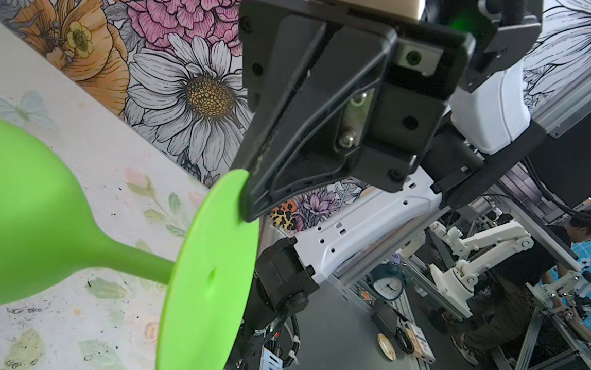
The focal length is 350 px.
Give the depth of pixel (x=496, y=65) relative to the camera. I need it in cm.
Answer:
~25.1 cm
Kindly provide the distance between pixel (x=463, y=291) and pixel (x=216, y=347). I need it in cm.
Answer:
~145.0 cm
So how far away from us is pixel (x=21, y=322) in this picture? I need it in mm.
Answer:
~311 mm
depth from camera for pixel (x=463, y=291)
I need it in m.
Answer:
~1.376 m
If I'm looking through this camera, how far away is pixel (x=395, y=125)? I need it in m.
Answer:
~0.175 m
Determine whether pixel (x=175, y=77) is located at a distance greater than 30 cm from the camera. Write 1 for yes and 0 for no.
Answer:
1
